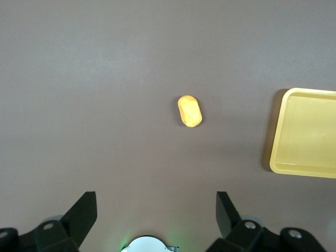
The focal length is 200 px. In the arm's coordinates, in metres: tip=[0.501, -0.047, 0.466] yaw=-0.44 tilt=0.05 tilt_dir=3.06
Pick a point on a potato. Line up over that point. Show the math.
Potato: pixel (189, 111)
Spot straight below the gripper: (173, 132)
Offset right in the image ≈ 0.046 m
Offset up in the image ≈ 0.065 m
Image right, in the arm's axes = (cos(yaw), sin(yaw)) = (cos(-0.44), sin(-0.44)) = (0.905, -0.426)
Image up, in the arm's axes = (-sin(yaw), cos(yaw)) = (0.426, 0.905)
Move = offset right × image right + offset up × image up = 0.046 × (0.905, -0.426) + 0.065 × (0.426, 0.905) = (0.069, 0.039) m
New position = tip + move = (0.501, -0.047) + (0.069, 0.039) = (0.570, -0.008) m
Length of the move = √(0.069² + 0.039²) = 0.079 m
Lined up before moving (within 0.02 m)? 0.079 ≥ 0.02, so no
